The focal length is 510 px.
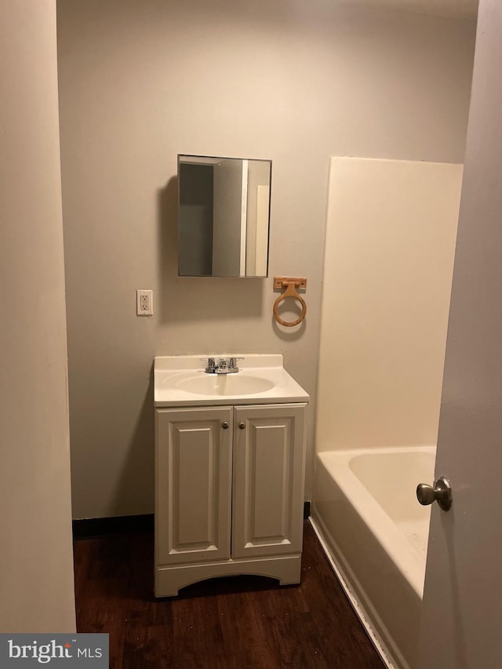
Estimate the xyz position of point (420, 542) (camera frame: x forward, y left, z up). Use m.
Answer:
(2.31, -0.77, -0.95)

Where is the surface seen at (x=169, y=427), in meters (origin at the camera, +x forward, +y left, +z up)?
(1.96, 0.32, -0.36)

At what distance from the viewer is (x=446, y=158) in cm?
247

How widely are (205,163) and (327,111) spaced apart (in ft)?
2.10

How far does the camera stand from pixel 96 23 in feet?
6.94

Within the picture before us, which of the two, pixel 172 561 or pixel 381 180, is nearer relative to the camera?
pixel 172 561

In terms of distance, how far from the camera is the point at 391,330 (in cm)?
254

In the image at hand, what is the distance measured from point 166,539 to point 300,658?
2.14ft

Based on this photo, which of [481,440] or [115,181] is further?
[115,181]

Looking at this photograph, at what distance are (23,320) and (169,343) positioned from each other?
1688 mm

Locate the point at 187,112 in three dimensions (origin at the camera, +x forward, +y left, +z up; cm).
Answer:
(224, 28, 98)

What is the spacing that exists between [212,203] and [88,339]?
0.84 m

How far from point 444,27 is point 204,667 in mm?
2856

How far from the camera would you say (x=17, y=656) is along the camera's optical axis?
63 cm

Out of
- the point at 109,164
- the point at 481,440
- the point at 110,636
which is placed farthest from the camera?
the point at 109,164

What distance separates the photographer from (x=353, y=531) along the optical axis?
2121mm

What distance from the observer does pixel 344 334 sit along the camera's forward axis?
2.51m

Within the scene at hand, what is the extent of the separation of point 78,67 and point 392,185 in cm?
149

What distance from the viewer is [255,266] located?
234 cm

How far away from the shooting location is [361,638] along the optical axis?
6.12 ft

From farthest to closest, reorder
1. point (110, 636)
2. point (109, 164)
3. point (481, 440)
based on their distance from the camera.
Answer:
point (109, 164), point (110, 636), point (481, 440)

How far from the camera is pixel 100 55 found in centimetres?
213

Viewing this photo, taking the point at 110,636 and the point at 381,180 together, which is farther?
the point at 381,180
